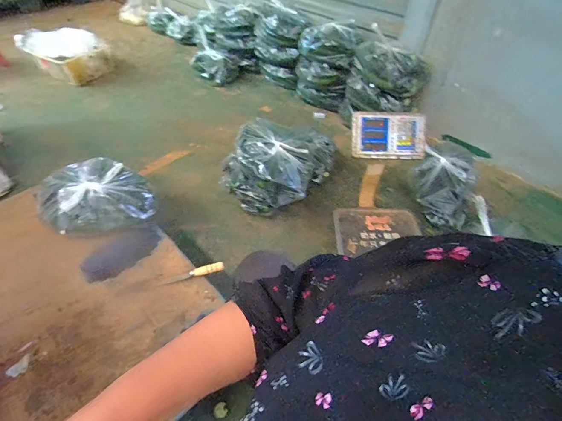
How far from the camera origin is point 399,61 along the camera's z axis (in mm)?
1385

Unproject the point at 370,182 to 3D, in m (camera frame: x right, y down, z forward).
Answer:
(0.359, -0.112, 1.216)

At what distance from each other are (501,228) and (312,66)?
3.972 ft

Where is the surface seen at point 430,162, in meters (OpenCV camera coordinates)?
(0.609, -0.197, 1.236)

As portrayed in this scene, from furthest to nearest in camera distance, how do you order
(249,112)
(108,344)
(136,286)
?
(249,112)
(136,286)
(108,344)

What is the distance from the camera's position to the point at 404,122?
3.372 ft

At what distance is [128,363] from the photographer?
2.376ft

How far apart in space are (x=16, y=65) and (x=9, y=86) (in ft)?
0.696

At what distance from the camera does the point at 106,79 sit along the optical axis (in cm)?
199.5

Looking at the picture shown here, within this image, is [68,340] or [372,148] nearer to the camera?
[68,340]

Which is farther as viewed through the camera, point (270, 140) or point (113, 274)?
point (270, 140)

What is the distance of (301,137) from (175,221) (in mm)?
589

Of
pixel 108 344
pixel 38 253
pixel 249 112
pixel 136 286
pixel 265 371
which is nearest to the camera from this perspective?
pixel 265 371

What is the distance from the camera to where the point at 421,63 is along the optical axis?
1381 mm

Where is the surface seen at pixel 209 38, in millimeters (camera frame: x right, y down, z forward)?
(-509, -1215, 2155)

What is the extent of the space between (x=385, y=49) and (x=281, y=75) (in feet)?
2.411

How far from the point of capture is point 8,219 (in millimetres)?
1058

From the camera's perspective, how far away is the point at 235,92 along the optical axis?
1.995 metres

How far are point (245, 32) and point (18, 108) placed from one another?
1409mm

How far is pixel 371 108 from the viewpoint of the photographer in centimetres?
155.3

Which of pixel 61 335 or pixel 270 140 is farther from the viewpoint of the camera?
pixel 270 140

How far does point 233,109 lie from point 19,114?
1.235 meters

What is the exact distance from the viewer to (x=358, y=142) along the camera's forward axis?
39.75 inches
